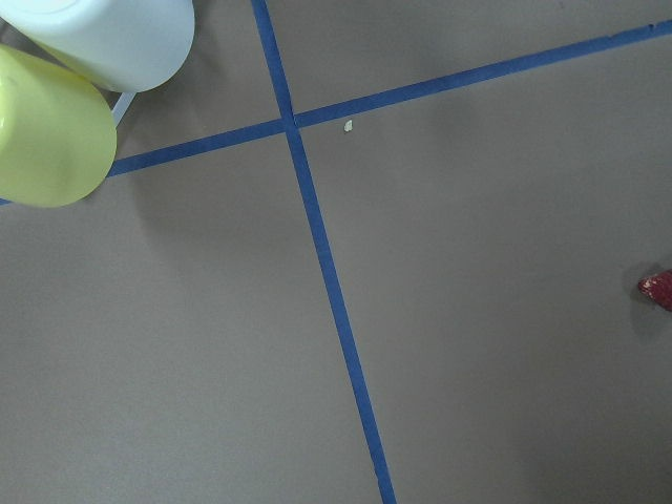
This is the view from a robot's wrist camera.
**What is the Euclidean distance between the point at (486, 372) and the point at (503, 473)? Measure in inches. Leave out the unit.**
3.0

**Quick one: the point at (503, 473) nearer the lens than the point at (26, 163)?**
no

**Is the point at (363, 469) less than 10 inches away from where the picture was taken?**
no

